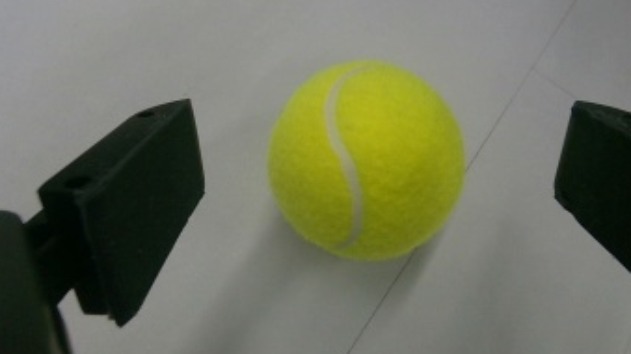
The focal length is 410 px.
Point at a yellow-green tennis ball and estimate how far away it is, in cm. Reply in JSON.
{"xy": [365, 149], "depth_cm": 10.9}
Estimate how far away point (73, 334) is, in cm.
13.6
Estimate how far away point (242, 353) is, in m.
0.14
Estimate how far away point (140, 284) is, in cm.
7.2
